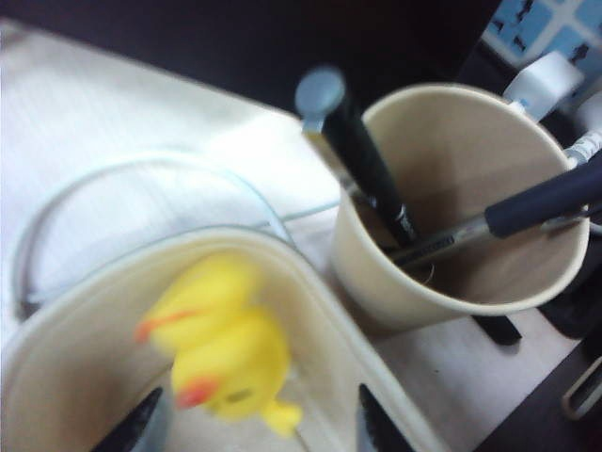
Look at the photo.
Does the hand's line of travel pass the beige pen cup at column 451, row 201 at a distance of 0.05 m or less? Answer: nope
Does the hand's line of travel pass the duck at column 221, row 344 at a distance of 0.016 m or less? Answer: nope
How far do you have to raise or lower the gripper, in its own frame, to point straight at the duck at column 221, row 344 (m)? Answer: down by 0.033 m
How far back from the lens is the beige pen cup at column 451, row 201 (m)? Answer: approx. 0.165 m
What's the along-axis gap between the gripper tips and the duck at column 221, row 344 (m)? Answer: approx. 0.044 m
